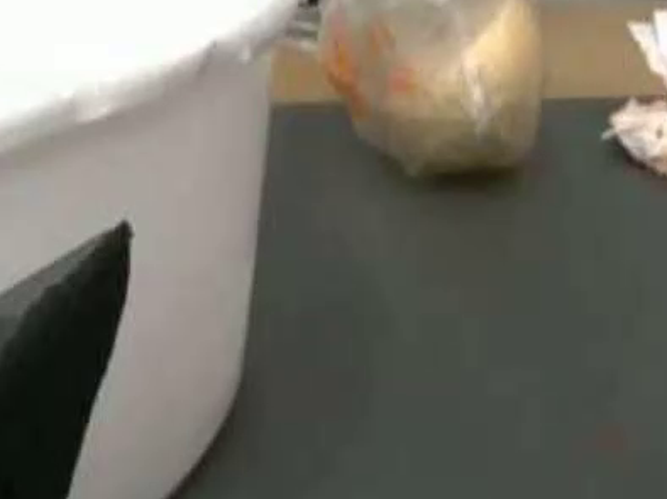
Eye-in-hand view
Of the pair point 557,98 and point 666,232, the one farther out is point 557,98.
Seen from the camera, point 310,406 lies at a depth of 24cm.
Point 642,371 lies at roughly 25cm from the camera.
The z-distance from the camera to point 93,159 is 14cm.
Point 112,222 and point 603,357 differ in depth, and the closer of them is point 112,222.
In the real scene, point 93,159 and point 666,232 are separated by 26cm, point to point.
